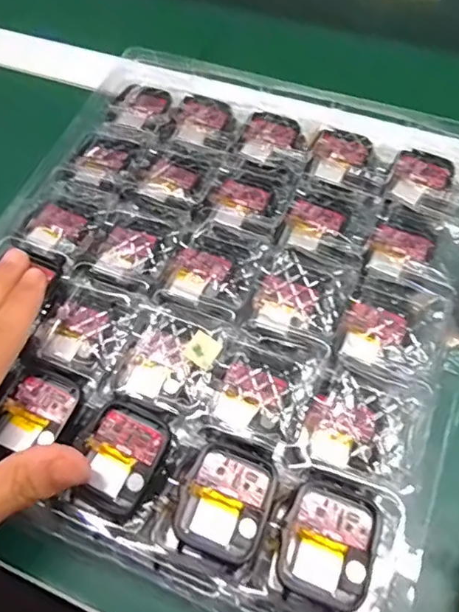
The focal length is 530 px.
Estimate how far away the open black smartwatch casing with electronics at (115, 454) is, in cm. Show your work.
Opposite edges: (147, 411), (90, 506)
Real size ≈ 5.1 cm
Size in the image = sqrt((147 - 90)^2 + (506 - 411)^2) = 111 px
Distance from the camera = focal length * real size / size in the image = 530 * 5.1 / 111 = 24.4 cm
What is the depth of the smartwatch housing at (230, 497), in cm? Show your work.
Opposite edges: (243, 449), (207, 557)
Real size ≈ 4.9 cm
Size in the image = sqrt((243 - 207)^2 + (557 - 449)^2) = 114 px
Distance from the camera = focal length * real size / size in the image = 530 * 4.9 / 114 = 22.8 cm
